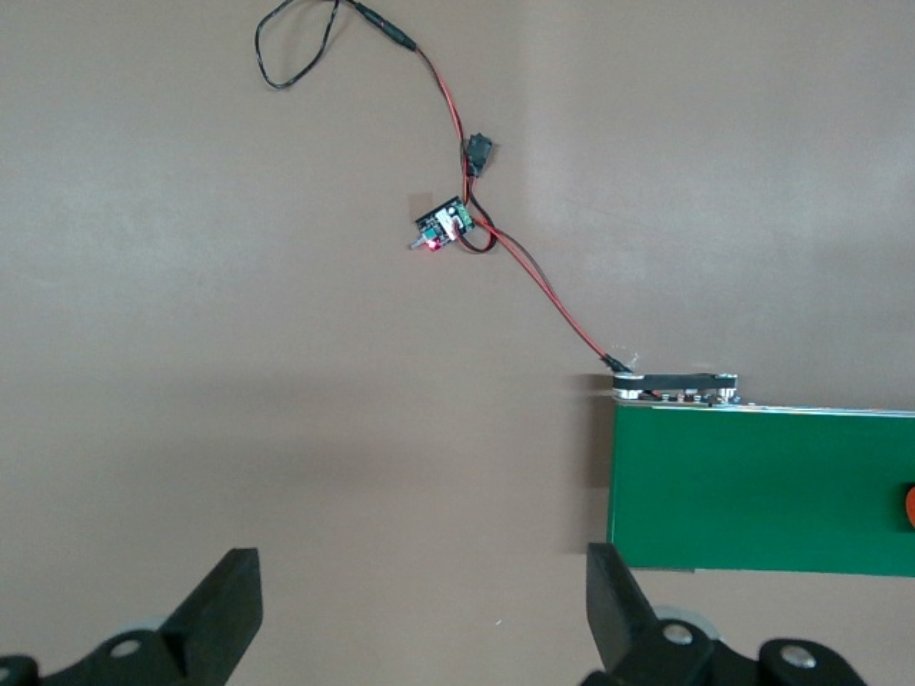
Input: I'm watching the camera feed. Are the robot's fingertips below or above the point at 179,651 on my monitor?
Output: Above.
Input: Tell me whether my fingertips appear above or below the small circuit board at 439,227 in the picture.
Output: Below.
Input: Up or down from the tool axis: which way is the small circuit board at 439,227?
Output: Up.
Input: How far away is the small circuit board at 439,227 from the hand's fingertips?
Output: 42.0 cm.
